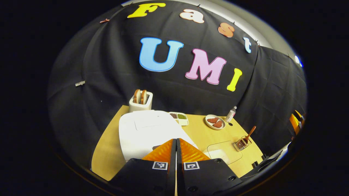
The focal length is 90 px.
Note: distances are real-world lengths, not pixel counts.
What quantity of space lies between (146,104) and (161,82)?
267 millimetres

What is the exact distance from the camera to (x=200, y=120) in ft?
2.359

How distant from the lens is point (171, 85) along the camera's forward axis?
70.2 centimetres

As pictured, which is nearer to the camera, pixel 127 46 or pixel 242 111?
pixel 127 46

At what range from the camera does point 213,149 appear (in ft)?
1.351

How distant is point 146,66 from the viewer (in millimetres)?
593

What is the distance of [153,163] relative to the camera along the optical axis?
0.203 feet

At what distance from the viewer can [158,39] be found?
49.5 cm

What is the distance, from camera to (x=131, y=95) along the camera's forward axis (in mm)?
685

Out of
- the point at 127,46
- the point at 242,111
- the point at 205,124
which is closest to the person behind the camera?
the point at 127,46

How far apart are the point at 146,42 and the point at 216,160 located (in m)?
0.753

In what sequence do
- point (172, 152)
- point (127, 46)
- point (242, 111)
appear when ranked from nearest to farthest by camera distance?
1. point (172, 152)
2. point (127, 46)
3. point (242, 111)

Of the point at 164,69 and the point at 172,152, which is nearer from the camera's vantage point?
the point at 172,152

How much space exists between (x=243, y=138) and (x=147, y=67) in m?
0.947

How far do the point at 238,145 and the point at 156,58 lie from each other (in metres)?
0.978

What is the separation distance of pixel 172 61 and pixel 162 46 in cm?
16.0

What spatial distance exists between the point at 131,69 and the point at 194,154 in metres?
0.702

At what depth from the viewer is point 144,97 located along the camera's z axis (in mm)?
506

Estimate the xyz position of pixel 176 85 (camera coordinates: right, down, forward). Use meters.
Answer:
(0.009, -0.137, 0.706)

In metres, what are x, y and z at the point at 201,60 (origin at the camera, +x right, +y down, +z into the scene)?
(0.214, -0.366, 0.623)

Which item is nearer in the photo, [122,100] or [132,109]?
[132,109]

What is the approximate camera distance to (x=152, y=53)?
55.2cm

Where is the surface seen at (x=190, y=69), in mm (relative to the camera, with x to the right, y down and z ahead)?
(120, -278, 654)
